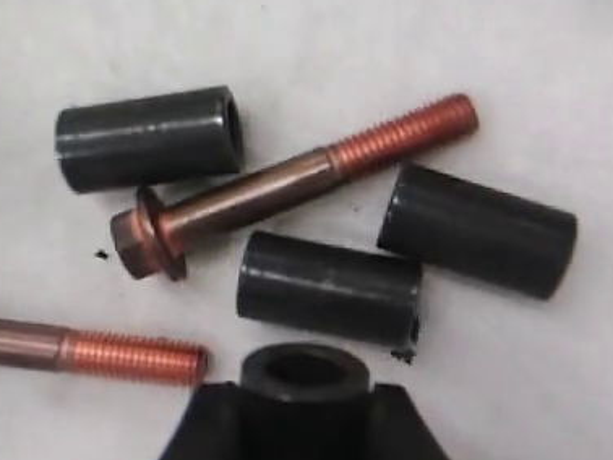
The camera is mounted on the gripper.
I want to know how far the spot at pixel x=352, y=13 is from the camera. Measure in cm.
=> 15.8 cm, roughly.
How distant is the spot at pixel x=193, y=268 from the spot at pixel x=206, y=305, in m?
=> Roughly 0.008 m in a straight line.
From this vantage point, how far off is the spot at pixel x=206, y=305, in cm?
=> 16.7 cm from the camera.
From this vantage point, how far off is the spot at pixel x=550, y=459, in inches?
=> I'd say 6.4 in.
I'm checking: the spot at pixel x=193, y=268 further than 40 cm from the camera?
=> No
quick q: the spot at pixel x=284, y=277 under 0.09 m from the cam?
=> No
